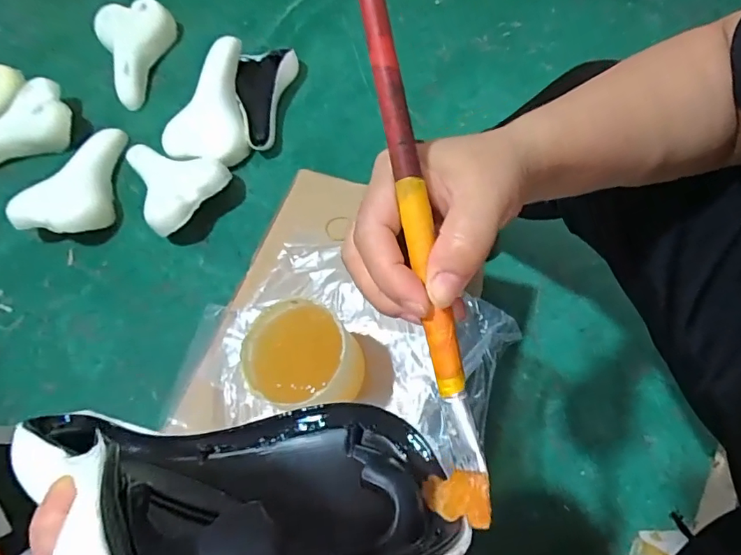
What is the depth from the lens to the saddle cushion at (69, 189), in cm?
90.1
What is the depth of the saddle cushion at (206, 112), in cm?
94.7
